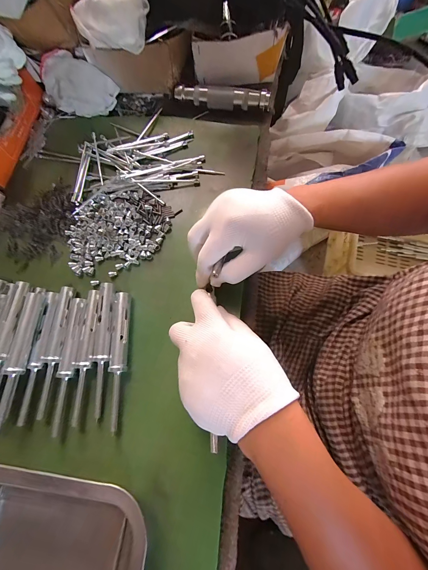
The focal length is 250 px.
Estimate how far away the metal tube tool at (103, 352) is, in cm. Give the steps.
Opposite edges: (107, 282), (96, 422)
Actual size across the line of sight ≈ 15.5 cm
Apparent size = √((107 − 96)² + (422 − 282)²) = 140 px
Depth = focal length × actual size / apparent size = 250 × 15.5 / 140 = 27.7 cm
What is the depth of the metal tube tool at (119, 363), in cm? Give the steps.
Opposite edges: (123, 292), (113, 435)
Actual size across the line of sight ≈ 15.8 cm
Apparent size = √((123 − 113)² + (435 − 292)²) = 143 px
Depth = focal length × actual size / apparent size = 250 × 15.8 / 143 = 27.6 cm
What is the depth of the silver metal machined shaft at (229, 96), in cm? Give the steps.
Opposite edges: (173, 96), (272, 100)
Actual size across the line of sight ≈ 14.6 cm
Apparent size = √((272 − 173)² + (100 − 96)²) = 99 px
Depth = focal length × actual size / apparent size = 250 × 14.6 / 99 = 36.9 cm
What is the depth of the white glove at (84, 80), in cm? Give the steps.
Opposite edges: (40, 65), (115, 105)
Actual size across the line of sight ≈ 12.6 cm
Apparent size = √((115 − 40)² + (105 − 65)²) = 85 px
Depth = focal length × actual size / apparent size = 250 × 12.6 / 85 = 37.1 cm
